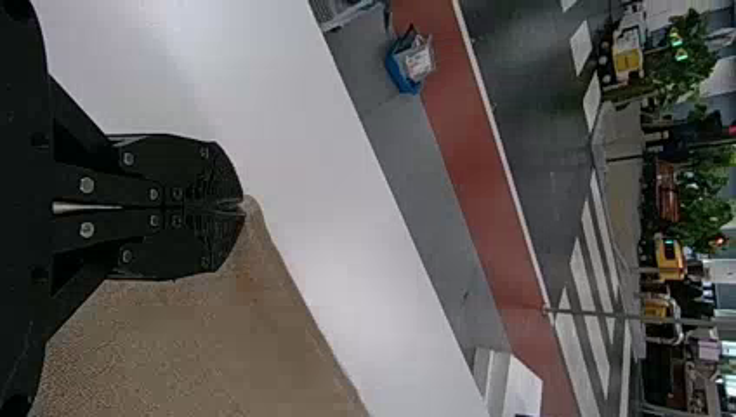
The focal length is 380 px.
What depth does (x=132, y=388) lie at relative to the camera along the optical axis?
250mm

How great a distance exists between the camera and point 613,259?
6.142 meters

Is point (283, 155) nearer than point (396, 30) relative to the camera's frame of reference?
Yes

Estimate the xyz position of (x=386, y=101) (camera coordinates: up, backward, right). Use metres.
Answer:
(0.514, -1.836, 0.088)

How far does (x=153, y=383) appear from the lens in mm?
259

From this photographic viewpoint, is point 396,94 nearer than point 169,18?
No

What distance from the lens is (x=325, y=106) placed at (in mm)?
384

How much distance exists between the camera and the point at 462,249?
7.490 ft

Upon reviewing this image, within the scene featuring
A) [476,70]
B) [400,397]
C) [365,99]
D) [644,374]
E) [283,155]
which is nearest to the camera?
[283,155]

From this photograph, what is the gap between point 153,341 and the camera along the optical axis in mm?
260

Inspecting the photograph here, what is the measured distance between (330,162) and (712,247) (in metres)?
11.288

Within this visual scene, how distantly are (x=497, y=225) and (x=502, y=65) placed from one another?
4.633 feet

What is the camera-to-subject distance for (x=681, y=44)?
7.080 m

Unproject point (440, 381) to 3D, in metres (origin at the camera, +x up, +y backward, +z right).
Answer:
(-0.229, -0.491, 0.094)

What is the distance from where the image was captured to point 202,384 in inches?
10.99

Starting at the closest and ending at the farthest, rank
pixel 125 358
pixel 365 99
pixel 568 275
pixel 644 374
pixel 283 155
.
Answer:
pixel 125 358, pixel 283 155, pixel 365 99, pixel 568 275, pixel 644 374

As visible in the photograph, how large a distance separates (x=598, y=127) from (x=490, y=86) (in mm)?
4411

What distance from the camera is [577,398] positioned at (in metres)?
3.903

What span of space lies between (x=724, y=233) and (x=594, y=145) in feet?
18.331

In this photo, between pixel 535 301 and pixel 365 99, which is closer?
pixel 365 99

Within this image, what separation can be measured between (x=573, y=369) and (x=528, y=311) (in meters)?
1.467

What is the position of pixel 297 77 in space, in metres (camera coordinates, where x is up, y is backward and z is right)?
(0.125, -0.361, -0.068)

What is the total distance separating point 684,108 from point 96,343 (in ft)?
37.424
